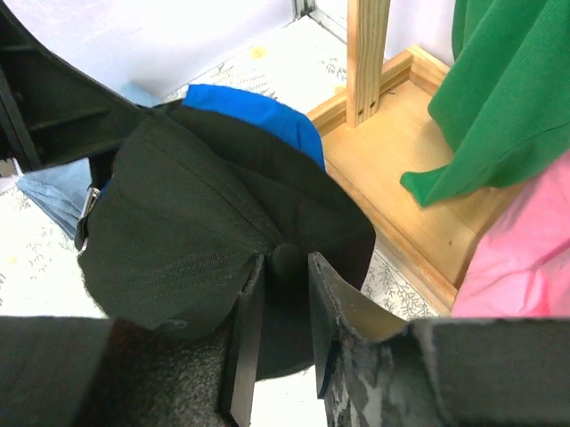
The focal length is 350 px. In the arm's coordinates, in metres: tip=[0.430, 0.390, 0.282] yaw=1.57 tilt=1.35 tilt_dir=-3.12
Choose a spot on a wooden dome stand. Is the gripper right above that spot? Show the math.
Wooden dome stand: at (377, 128)
Where the gripper would land: (286, 260)
Offset right in the picture: about 0.095 m
Offset up in the picture: about 0.292 m
Picture right, in the arm's axes = (cos(yaw), sin(yaw)) = (cos(1.57), sin(1.57)) = (0.001, 1.000)
Picture up, in the arm's axes = (-sin(yaw), cos(yaw)) = (-1.000, 0.001)
Move = offset right * picture right + offset up * picture up = 0.095 * (0.001, 1.000) + 0.292 * (-1.000, 0.001) = (-0.292, 0.095) m
Target = tip + move = (0.430, 0.390) + (-0.292, 0.095) = (0.138, 0.485) m
Distance to move = sqrt((-0.292)^2 + 0.095^2) = 0.307 m
Lined up (within 0.02 m)? 0.307 >= 0.02, so no
